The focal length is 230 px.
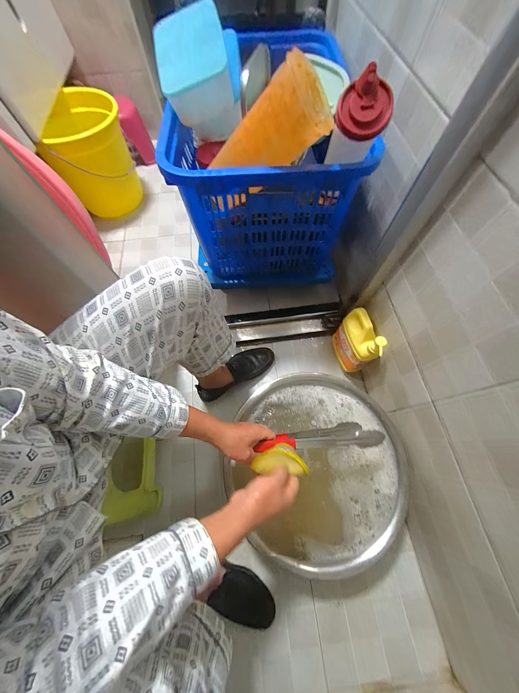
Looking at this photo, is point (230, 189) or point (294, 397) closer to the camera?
point (230, 189)

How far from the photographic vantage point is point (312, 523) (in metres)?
0.55

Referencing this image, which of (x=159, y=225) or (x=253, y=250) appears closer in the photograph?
(x=253, y=250)

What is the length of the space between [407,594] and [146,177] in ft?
6.21

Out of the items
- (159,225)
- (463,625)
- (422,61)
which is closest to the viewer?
(422,61)

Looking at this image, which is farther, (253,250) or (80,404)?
(253,250)

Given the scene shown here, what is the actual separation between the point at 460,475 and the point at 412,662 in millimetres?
506

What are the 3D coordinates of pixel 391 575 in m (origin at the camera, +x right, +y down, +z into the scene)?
(0.348, 0.604, 0.613)

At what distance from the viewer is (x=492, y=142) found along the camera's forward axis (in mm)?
330

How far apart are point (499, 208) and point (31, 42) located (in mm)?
1322

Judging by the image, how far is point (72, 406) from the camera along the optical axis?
30.1cm

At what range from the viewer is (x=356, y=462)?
0.60m

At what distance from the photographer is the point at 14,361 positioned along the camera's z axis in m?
0.24

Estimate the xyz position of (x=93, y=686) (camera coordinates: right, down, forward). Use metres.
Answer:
(-0.161, 0.328, 0.224)

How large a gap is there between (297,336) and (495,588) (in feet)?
2.31

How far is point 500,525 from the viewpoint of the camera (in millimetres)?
383

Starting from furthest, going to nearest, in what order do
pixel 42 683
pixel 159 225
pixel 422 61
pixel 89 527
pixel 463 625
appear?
pixel 159 225 > pixel 463 625 > pixel 422 61 > pixel 89 527 > pixel 42 683

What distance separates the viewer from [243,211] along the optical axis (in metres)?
0.55

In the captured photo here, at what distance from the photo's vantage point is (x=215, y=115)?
0.59 metres

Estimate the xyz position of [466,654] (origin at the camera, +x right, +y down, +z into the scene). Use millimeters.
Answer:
(439, 652, 493)

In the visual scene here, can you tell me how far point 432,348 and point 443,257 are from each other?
17.9cm

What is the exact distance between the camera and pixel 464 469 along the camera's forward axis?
0.44 m

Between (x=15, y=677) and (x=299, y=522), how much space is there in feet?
1.59
